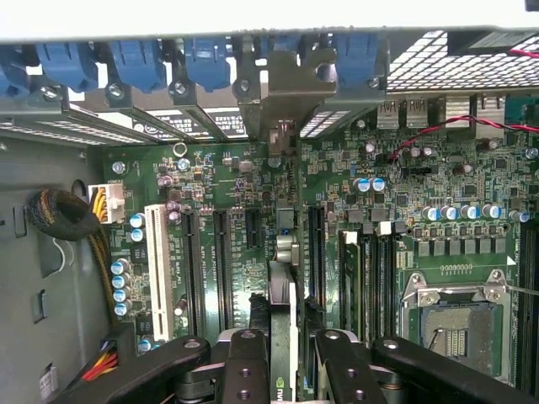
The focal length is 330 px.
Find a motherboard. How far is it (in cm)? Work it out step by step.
Pixel: (408, 243)
Edges: (125, 217), (530, 251)
Span in pixels = sqrt((530 - 125)^2 + (251 - 217)^2) = 406 px
Real span: about 27.1 cm
Depth = focal length * real span / span in pixels = 330 * 27.1 / 406 = 22.0 cm
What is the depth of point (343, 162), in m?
0.21
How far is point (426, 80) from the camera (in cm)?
15.8
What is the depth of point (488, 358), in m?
0.23
